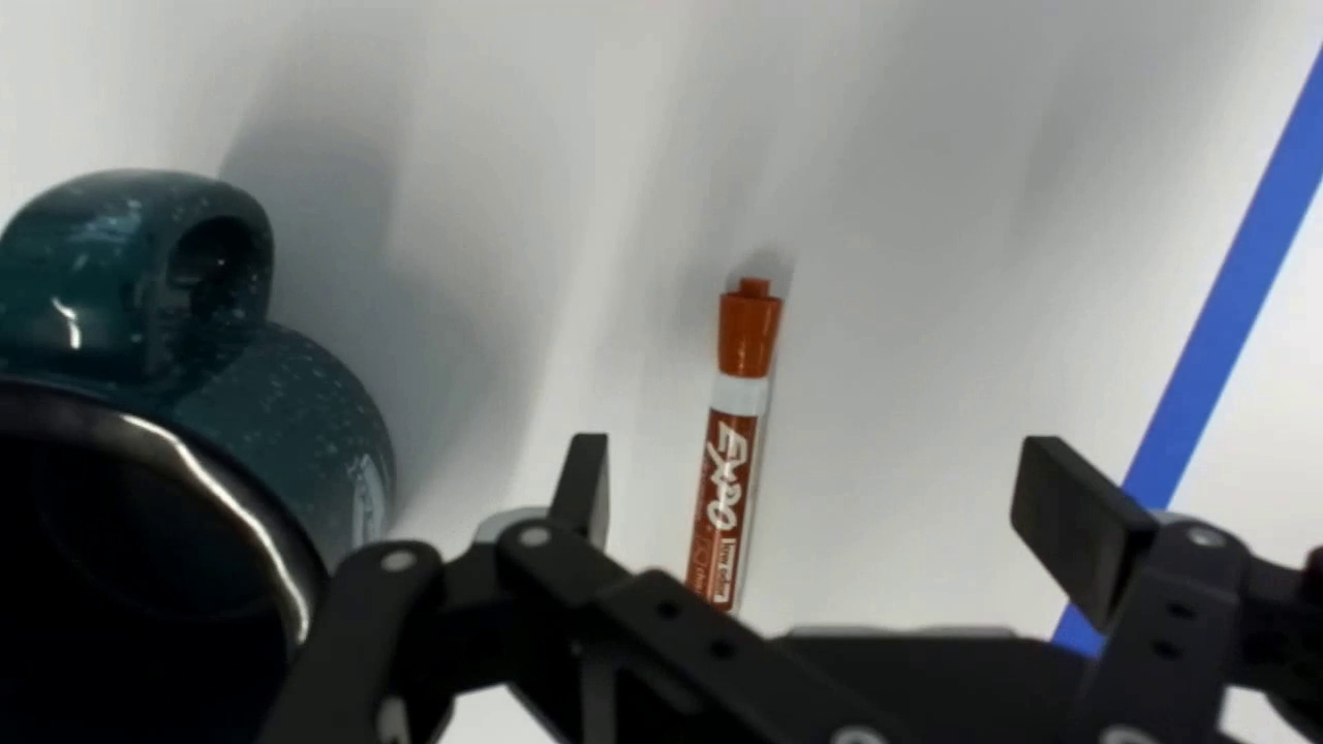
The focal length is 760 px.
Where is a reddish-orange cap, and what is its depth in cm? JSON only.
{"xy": [750, 308], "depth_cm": 22.8}
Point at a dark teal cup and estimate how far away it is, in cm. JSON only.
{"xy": [200, 468], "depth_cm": 13.2}
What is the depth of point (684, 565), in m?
0.262
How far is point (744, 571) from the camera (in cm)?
26.2
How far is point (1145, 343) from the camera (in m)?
0.268
